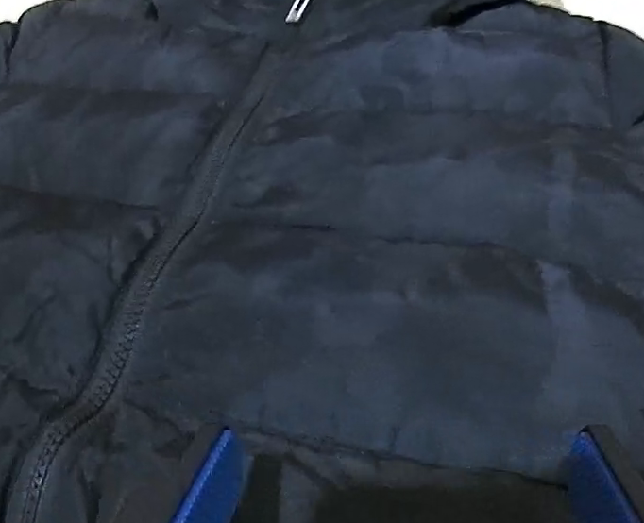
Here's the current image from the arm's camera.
Comparing how far point (462,397) and the black puffer jacket located at (368,220) are from the camera, the nearer is point (462,397).
Point (261,89) is at a depth of 10 inches.
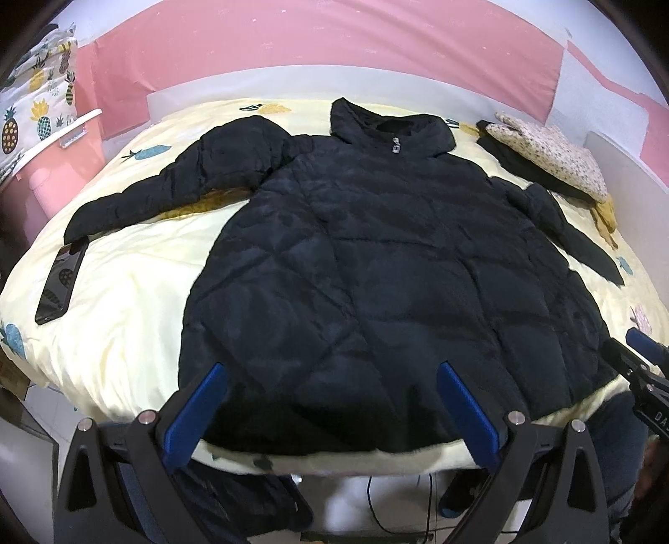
Comparing how far the pale yellow bedsheet located at (126,318) and point (432,186) are from the camera, the nearer is the pale yellow bedsheet located at (126,318).
Point (347,357) is at a depth of 6 inches.
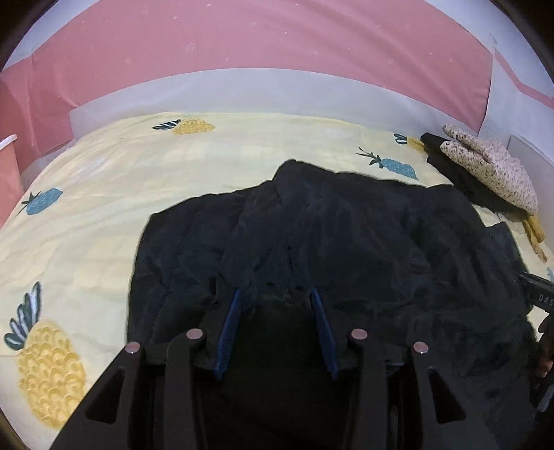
Comparing how far the yellow pineapple-print bed sheet located at (103,194) and point (131,137) are from the camera, the nearer is the yellow pineapple-print bed sheet located at (103,194).
Point (393,107) is at a depth of 22 inches.
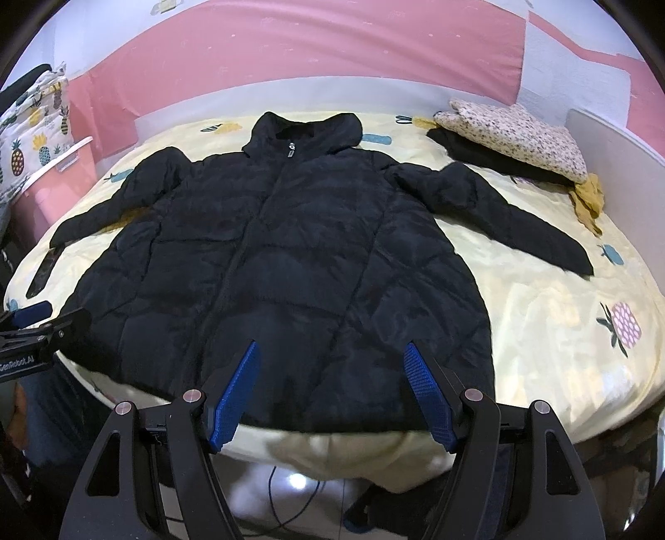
Comparing how far point (280,376) and point (340,123) are from the camera, the nearer is point (280,376).
The black quilted puffer jacket located at (287,257) is at a depth of 10 inches.
